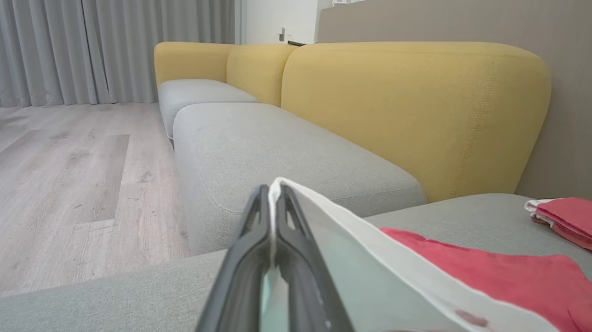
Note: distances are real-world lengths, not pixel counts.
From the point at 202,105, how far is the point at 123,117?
1583 mm

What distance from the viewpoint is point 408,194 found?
2.294 ft

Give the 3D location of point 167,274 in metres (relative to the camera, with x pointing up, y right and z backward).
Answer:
(-0.130, -0.154, -0.323)

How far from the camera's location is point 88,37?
266.6cm

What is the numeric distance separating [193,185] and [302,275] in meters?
0.658

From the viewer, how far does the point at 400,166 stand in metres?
0.878

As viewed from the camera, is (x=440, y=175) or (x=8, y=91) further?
(x=8, y=91)

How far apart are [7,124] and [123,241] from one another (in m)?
2.117

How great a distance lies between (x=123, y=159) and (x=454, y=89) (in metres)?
1.613

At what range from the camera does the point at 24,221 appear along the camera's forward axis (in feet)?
3.032

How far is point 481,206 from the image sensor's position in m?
0.555

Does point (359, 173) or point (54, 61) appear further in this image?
point (54, 61)

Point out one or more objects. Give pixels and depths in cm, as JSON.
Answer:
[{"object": "wooden floor", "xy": [16, 182], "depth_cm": 117.9}]

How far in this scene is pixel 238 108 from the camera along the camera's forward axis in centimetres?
127.6

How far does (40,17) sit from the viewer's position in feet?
7.984

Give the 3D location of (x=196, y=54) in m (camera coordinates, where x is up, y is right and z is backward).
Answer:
(0.993, -0.885, -2.440)

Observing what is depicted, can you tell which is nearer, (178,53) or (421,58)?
(421,58)

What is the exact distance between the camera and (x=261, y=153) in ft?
2.442
